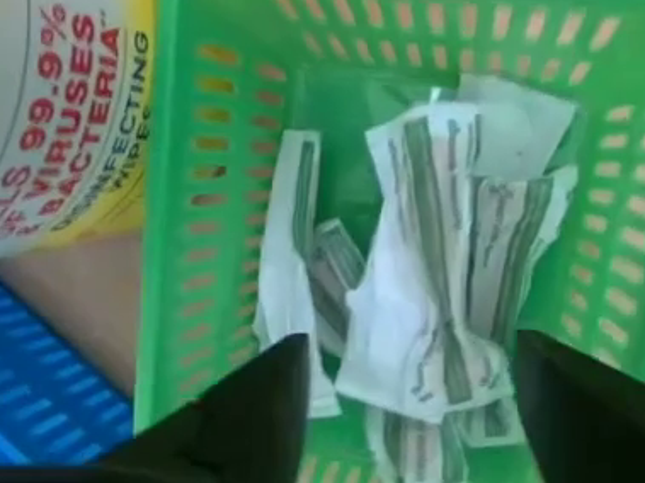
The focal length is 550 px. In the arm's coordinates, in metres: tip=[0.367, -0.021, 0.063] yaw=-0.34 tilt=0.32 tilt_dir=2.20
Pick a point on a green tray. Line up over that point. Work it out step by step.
Green tray: at (291, 26)
Where the gripper would land: (439, 293)
Error right in the image ≈ -0.038 m
Error up in the image ≈ 0.071 m
Image right, in the arm's axes = (cos(yaw), sin(yaw)) = (cos(-0.34), sin(-0.34)) = (0.943, -0.333)
Image up, in the arm's axes = (-sin(yaw), cos(yaw)) = (0.333, 0.943)
Move = error right × image right + error up × image up = -0.038 × (0.943, -0.333) + 0.071 × (0.333, 0.943) = (-0.012, 0.080) m
Target = tip + move = (0.367, -0.021) + (-0.012, 0.080) = (0.355, 0.059) m
Distance to move = √((-0.012)² + 0.080²) = 0.081 m
Lined up already (within 0.02 m)? 0.081 ≥ 0.02, so no
